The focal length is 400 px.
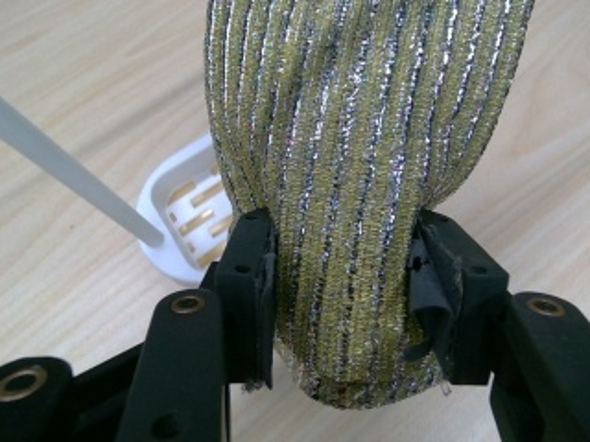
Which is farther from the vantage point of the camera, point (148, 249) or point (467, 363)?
point (148, 249)

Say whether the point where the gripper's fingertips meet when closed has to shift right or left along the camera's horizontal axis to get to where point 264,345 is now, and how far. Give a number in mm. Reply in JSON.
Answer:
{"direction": "left", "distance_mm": 20}

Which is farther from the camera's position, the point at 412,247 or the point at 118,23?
the point at 118,23

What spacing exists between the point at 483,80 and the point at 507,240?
11.4cm

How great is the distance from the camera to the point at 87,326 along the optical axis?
185mm

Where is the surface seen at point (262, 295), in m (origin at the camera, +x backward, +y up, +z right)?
(-0.080, -0.015, -0.006)

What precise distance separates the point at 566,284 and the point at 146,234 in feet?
0.577

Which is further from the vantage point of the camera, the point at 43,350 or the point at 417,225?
the point at 43,350

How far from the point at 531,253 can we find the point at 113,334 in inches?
7.50

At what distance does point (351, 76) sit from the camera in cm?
8.5

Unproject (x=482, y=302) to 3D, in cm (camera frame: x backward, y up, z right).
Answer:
(-7.3, -1.5, 3.5)

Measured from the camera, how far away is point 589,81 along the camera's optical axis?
7.95 inches

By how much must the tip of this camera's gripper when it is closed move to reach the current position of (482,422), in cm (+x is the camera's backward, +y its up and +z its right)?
(-3.9, -7.1, 5.9)

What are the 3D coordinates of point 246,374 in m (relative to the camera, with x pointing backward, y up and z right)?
(-0.080, -0.031, -0.010)

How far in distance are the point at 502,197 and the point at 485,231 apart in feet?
0.063

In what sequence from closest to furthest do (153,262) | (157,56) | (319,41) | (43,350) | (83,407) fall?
(83,407) → (319,41) → (153,262) → (43,350) → (157,56)

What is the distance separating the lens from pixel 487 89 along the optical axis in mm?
85

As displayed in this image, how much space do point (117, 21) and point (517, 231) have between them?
26.3 cm

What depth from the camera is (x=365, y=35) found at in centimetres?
8.4

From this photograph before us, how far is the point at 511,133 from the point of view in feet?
0.642

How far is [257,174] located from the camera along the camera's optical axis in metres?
0.102

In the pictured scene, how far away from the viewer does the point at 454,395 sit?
6.17 inches

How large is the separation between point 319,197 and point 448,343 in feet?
0.131

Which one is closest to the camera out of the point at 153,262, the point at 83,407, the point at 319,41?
the point at 83,407

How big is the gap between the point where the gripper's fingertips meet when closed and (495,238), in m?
0.100

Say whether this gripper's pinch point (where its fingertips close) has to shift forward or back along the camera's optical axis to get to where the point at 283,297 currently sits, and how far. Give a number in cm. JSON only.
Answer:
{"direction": "back", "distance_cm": 1.7}

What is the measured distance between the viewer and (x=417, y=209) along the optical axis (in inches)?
3.42
